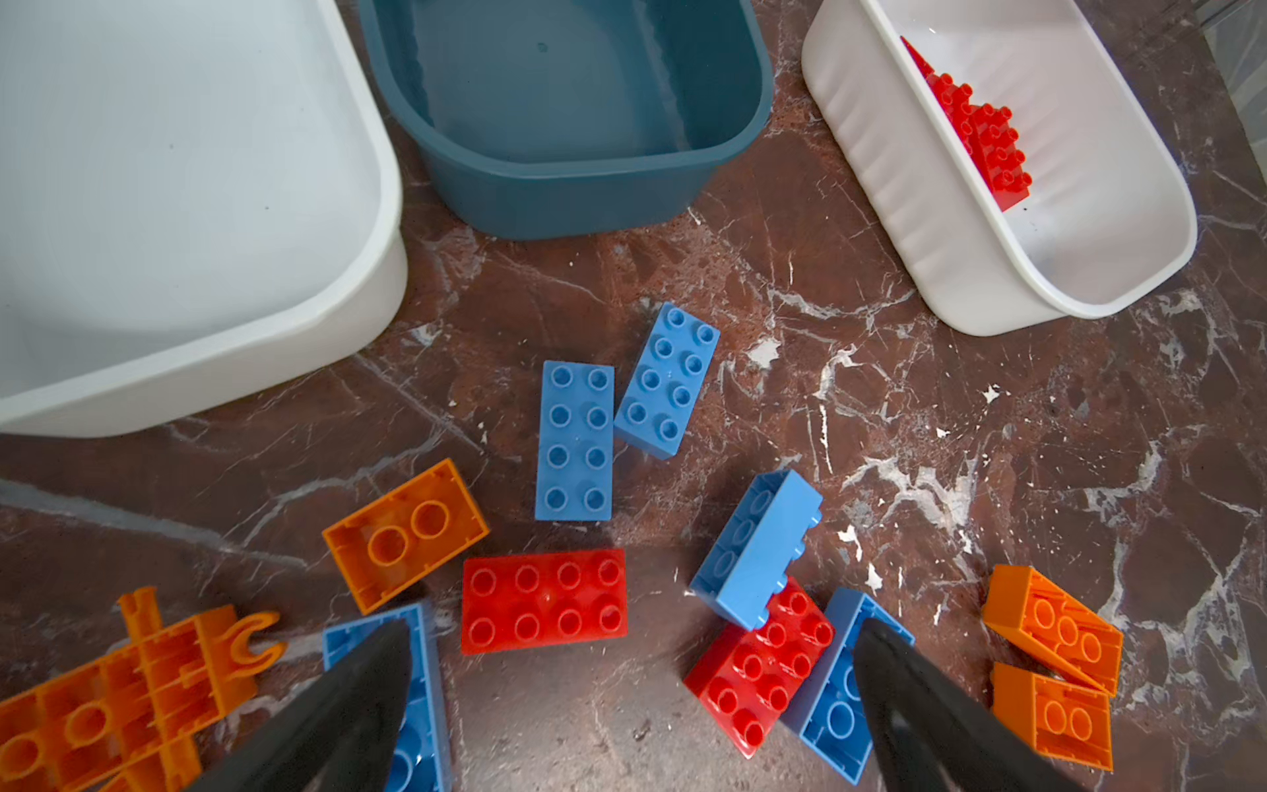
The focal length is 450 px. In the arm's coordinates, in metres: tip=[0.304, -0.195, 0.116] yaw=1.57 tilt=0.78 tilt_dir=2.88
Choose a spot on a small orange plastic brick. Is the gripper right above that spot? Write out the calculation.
Small orange plastic brick: at (424, 521)
Where the gripper would land: (572, 595)
Gap right in the image ≈ -0.058 m
Gap up in the image ≈ 0.026 m
Image right, in the arm's axes = (cos(yaw), sin(yaw)) = (cos(1.57), sin(1.57)) = (0.001, 1.000)
Image up, in the arm's axes = (-sin(yaw), cos(yaw)) = (-1.000, 0.001)
Move = gap right × image right + gap up × image up = -0.058 × (0.001, 1.000) + 0.026 × (-1.000, 0.001) = (-0.026, -0.058) m
Target = tip + move = (0.304, -0.195) + (-0.026, -0.058) = (0.278, -0.253) m
Distance to move = √((-0.026)² + (-0.058)²) = 0.064 m
Lined up (within 0.02 m)? 0.064 ≥ 0.02, so no
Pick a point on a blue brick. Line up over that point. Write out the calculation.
Blue brick: at (657, 405)
Where the gripper would land: (572, 595)
Gap right in the image ≈ 0.036 m
Gap up in the image ≈ 0.074 m
Image right, in the arm's axes = (cos(yaw), sin(yaw)) = (cos(1.57), sin(1.57)) = (0.001, 1.000)
Image up, in the arm's axes = (-sin(yaw), cos(yaw)) = (-1.000, 0.001)
Move = gap right × image right + gap up × image up = 0.036 × (0.001, 1.000) + 0.074 × (-1.000, 0.001) = (-0.074, 0.036) m
Target = tip + move = (0.304, -0.195) + (-0.074, 0.036) = (0.230, -0.159) m
Distance to move = √((-0.074)² + 0.036²) = 0.082 m
Lined up before the move (within 0.02 m)? 0.082 ≥ 0.02, so no
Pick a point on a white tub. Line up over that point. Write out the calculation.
White tub: at (1097, 237)
Where the gripper would land: (572, 595)
Gap right in the image ≈ 0.335 m
Gap up in the image ≈ 0.193 m
Image right, in the arm's axes = (cos(yaw), sin(yaw)) = (cos(1.57), sin(1.57)) = (0.001, 1.000)
Image up, in the arm's axes = (-sin(yaw), cos(yaw)) = (-1.000, 0.001)
Move = gap right × image right + gap up × image up = 0.335 × (0.001, 1.000) + 0.193 × (-1.000, 0.001) = (-0.193, 0.335) m
Target = tip + move = (0.304, -0.195) + (-0.193, 0.335) = (0.111, 0.140) m
Distance to move = √((-0.193)² + 0.335²) = 0.387 m
Lined up before the move (within 0.02 m)? 0.387 ≥ 0.02, so no
